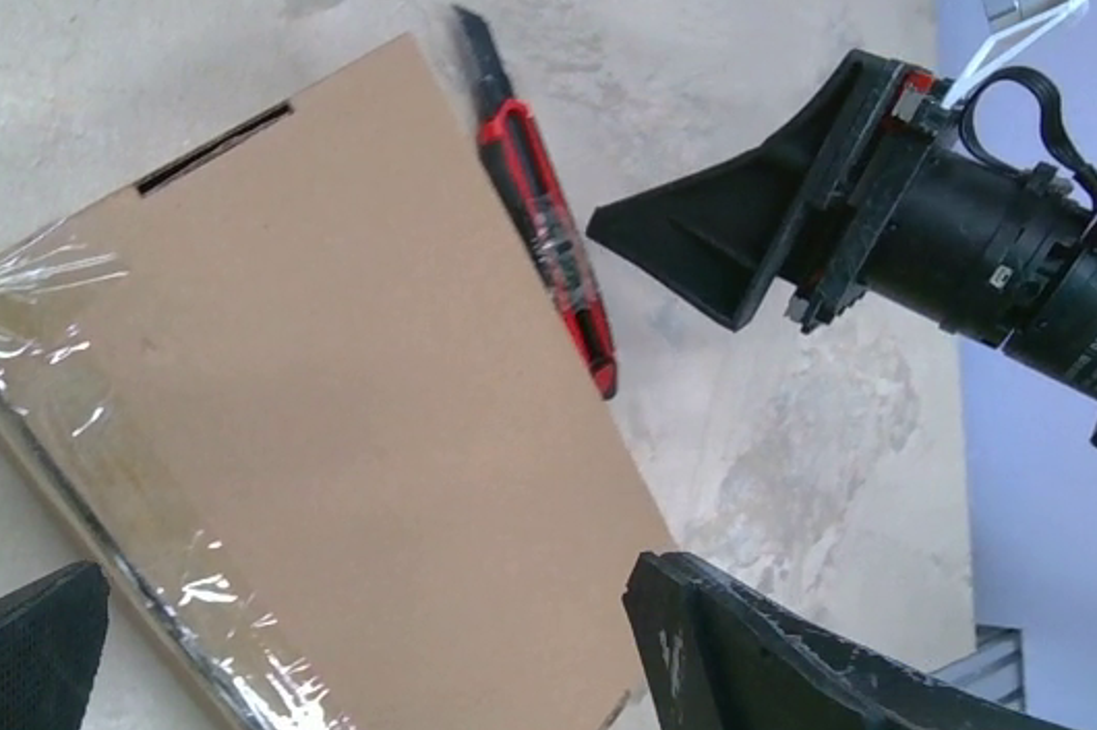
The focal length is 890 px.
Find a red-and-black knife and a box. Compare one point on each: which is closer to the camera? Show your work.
Red-and-black knife: pixel (512, 149), depth ≈ 39.3 cm
Box: pixel (261, 362), depth ≈ 26.7 cm
Depths: 26.7 < 39.3
Closer to the camera: box
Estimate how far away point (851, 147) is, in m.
0.291
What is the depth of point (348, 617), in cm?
28.0
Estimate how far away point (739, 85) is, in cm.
53.0
